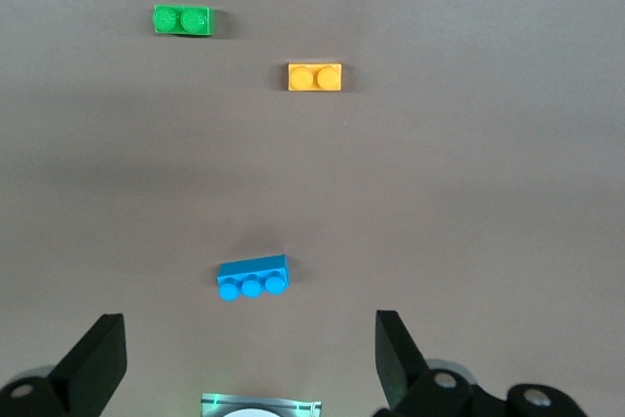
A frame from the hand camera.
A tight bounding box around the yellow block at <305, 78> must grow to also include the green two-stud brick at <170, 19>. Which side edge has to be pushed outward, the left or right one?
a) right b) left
b) left

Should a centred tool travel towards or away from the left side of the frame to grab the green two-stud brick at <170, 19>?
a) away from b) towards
b) towards

